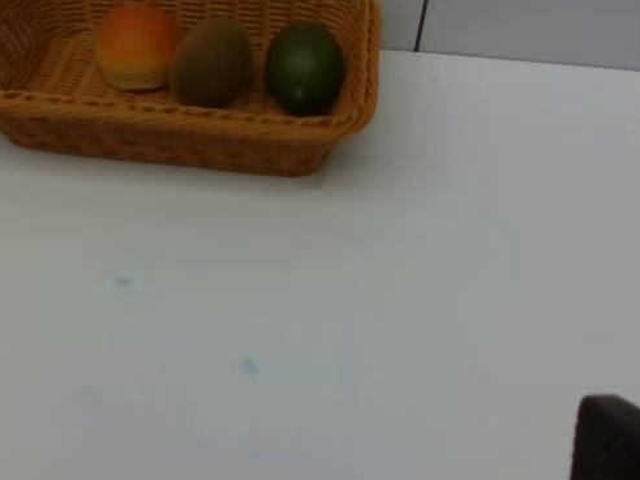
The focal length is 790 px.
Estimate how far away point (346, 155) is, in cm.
59.4
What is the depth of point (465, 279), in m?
0.515
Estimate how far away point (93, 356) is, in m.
0.465
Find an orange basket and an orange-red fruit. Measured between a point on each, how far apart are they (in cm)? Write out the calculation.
Orange basket: at (21, 65), depth ≈ 63.0 cm
Orange-red fruit: at (137, 39), depth ≈ 60.4 cm
Offset in the image plane ≈ 9.6 cm
Depth offset = 63.0 − 60.4 = 2.6 cm
Distance = √(offset in the image plane² + depth offset²) = √(9.6² + 2.6²) = 9.9 cm
